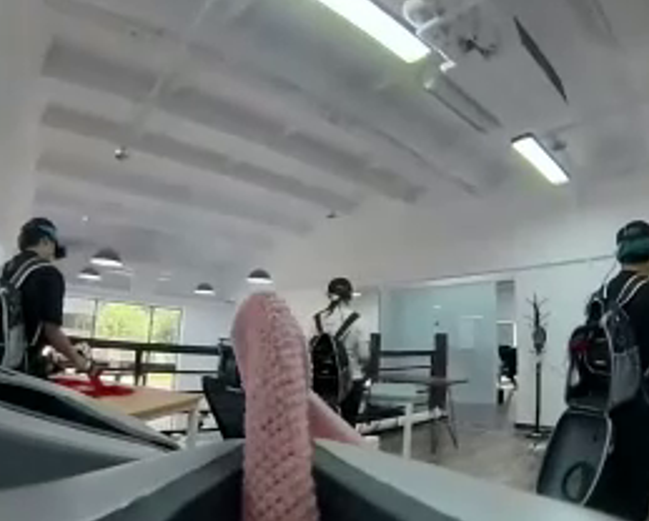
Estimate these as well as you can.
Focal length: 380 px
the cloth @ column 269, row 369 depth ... 0.10 meters
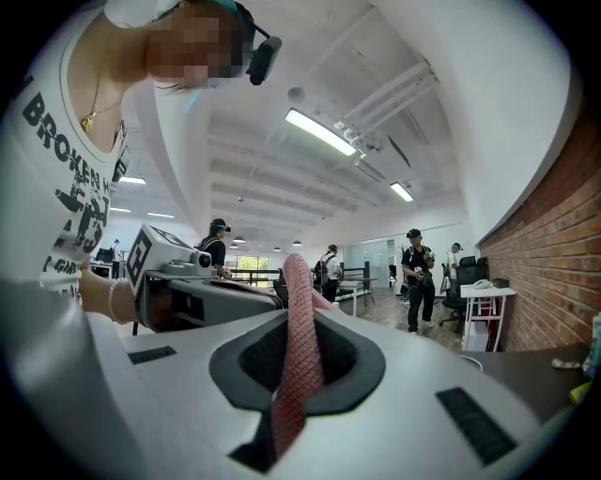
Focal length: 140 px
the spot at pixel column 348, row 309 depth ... 3.57 meters
